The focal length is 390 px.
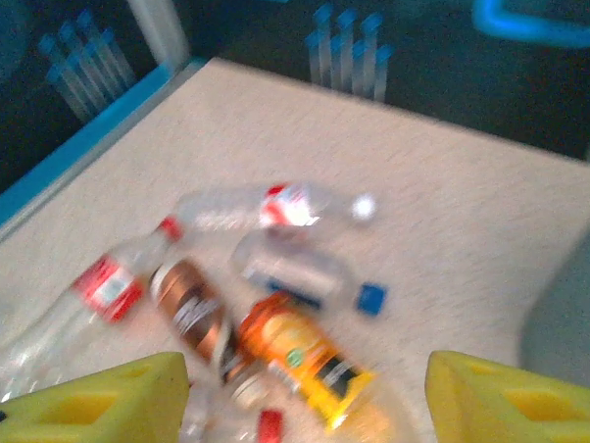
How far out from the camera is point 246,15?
23.93 inches

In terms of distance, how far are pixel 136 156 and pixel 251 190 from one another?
25.8cm

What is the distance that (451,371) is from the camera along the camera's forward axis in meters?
0.08

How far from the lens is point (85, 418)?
0.237 feet

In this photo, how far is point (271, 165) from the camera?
0.55 metres

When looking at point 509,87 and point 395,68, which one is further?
point 395,68

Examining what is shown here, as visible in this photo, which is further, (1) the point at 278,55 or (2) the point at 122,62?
(2) the point at 122,62

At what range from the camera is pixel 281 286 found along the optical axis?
38.8 cm

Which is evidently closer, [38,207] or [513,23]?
[513,23]

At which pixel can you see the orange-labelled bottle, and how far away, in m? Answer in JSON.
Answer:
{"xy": [309, 357], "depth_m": 0.327}

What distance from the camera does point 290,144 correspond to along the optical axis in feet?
1.87

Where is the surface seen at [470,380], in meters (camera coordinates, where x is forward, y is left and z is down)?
(0.071, -0.033, 0.030)

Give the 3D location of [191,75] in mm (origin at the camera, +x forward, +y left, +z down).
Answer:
(722, 193, -272)

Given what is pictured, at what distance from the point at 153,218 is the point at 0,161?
0.28m

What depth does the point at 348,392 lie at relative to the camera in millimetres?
303

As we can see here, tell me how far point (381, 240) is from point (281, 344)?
7.25 inches

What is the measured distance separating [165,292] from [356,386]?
0.671 feet

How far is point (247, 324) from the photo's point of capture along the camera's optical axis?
355mm
